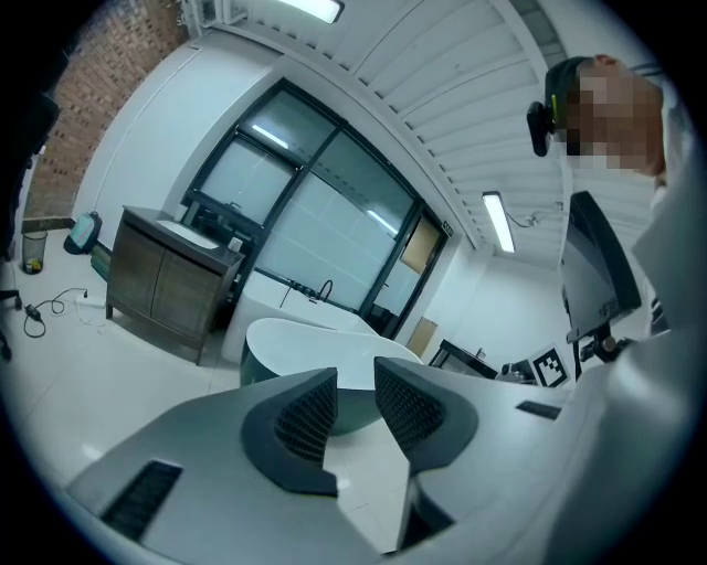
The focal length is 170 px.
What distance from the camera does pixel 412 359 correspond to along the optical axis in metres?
1.281

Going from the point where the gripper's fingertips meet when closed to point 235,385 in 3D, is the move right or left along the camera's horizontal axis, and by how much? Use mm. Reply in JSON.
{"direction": "left", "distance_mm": 796}

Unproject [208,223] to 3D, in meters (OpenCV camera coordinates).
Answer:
(-1.492, -0.569, 1.327)

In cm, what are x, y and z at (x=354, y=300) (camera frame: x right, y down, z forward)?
(-1.6, 30.4, 234.1)

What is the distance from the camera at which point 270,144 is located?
1302 mm

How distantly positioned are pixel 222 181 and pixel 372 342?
215.9 cm

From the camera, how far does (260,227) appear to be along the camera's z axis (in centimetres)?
153.1

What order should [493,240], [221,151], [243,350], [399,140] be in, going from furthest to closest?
[493,240] → [399,140] → [221,151] → [243,350]

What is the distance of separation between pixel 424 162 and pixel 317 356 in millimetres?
2433

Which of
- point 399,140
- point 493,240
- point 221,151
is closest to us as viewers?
point 221,151

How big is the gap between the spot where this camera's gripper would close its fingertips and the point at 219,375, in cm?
130.2

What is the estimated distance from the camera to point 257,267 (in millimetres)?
1673

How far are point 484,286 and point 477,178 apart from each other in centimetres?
191.2

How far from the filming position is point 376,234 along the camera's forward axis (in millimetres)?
2239

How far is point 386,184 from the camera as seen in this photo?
6.991 ft

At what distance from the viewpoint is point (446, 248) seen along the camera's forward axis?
2.750 metres

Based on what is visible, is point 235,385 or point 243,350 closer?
point 243,350

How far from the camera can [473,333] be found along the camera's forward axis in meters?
2.502

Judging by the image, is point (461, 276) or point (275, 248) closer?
point (275, 248)

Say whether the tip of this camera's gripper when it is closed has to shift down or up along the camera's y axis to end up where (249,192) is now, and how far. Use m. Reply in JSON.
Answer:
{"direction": "up", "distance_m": 0.937}

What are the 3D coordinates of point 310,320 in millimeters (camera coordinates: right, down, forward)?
(-331, 311, 1209)

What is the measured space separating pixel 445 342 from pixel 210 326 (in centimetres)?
294.8

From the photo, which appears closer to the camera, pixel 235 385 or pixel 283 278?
pixel 235 385

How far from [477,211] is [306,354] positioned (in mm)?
3033

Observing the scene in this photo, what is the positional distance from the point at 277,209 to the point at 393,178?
162.9cm

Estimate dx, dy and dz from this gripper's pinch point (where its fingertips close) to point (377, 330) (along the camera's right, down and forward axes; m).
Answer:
(0.365, 0.815, 2.626)

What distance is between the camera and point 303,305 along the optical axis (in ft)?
5.805
